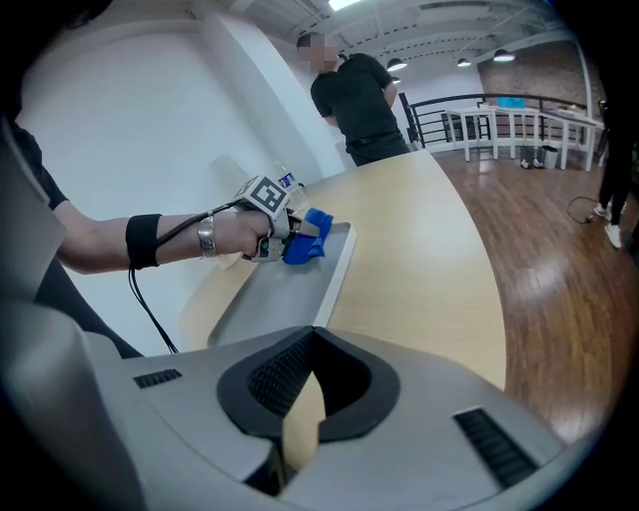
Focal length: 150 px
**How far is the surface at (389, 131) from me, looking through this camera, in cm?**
68.2 cm

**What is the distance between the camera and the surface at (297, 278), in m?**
0.321 m

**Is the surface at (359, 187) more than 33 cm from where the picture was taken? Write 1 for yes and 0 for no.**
1

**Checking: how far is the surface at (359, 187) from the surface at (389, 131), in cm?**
55.3 cm

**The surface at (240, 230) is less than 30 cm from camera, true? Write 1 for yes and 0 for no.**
1

